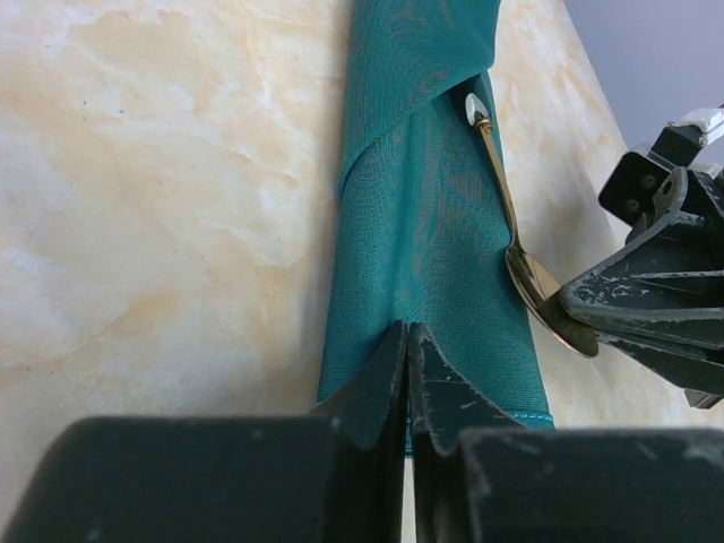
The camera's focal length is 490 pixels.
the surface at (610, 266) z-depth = 18.6 centimetres.
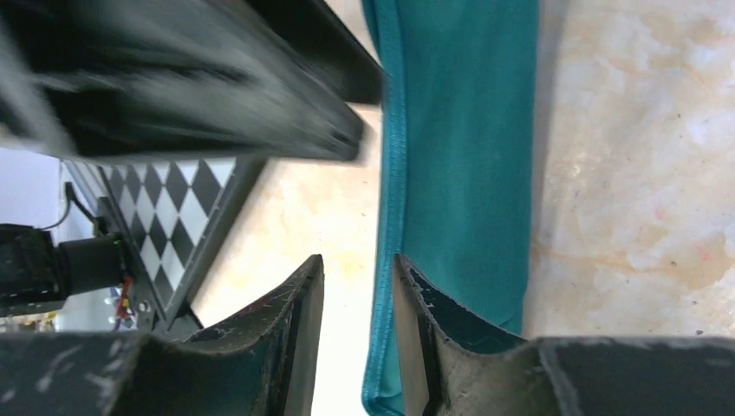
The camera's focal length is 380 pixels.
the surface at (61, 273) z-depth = 39.2 centimetres.
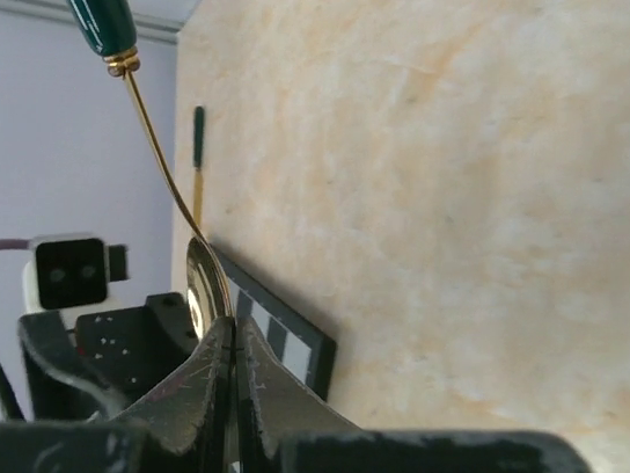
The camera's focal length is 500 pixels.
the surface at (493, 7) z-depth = 28.2 centimetres.
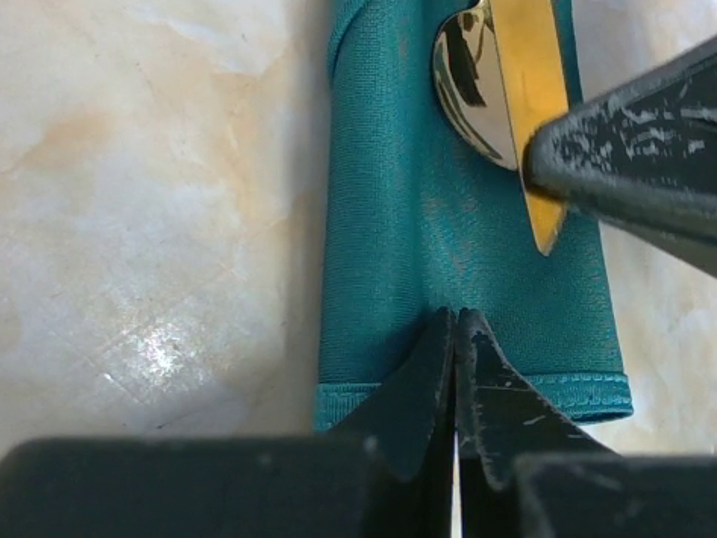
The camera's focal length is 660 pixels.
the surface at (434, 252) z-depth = 14.6 centimetres.
